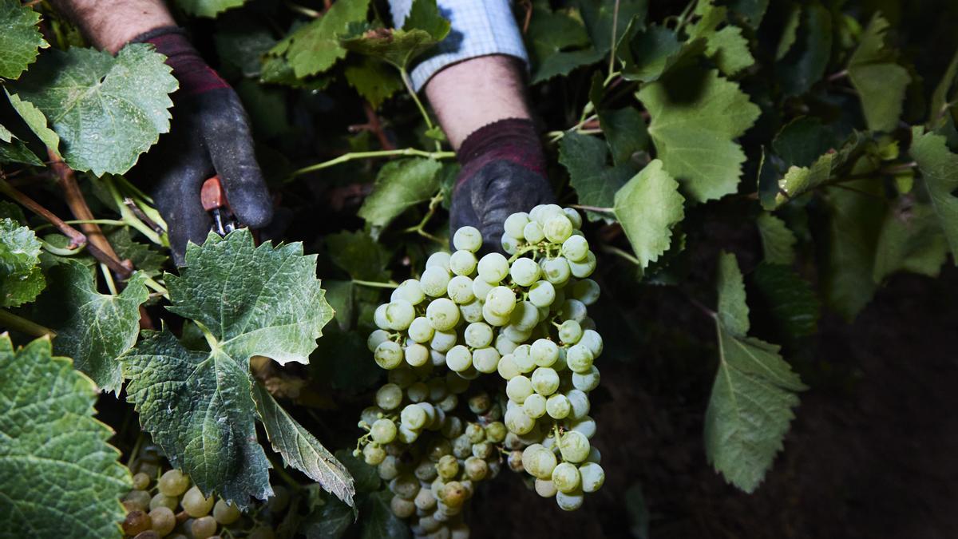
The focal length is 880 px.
| the bunch of green grapes seen at (498, 345)/pixel (459, 123) farther from lens | Pixel (459, 123). |
| the grapevine leaf seen at (220, 374) camera range | 51cm. |
| the black work glove seen at (202, 148) z distance from camera | 58cm. |
| further back: pixel (177, 359) or pixel (342, 350) | Pixel (342, 350). |
